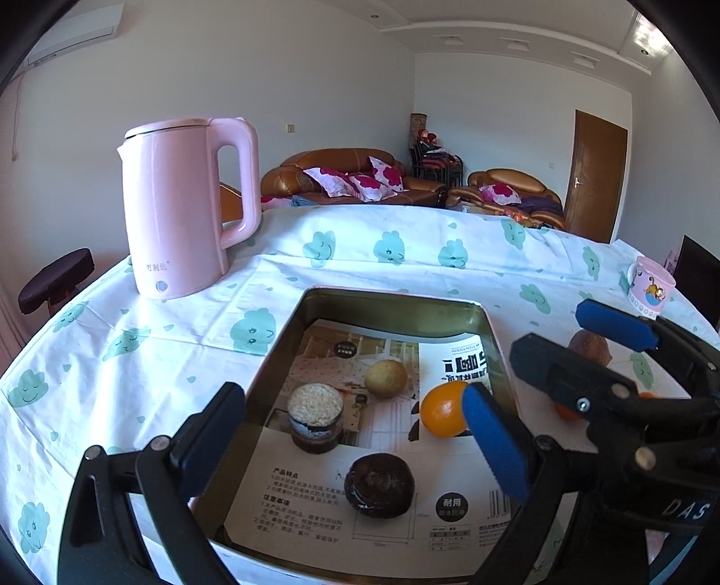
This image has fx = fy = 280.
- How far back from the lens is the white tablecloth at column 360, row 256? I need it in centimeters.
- approximately 37.5 centimeters
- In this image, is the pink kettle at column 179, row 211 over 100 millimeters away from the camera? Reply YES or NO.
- YES
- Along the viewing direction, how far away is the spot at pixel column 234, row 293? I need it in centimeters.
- approximately 30.1 centimeters
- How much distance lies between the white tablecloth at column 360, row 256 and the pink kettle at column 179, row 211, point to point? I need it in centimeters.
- approximately 24.3 centimeters
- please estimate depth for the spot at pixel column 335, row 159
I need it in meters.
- approximately 2.499 meters
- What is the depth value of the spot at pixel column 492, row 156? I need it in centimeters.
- approximately 323.6 centimeters
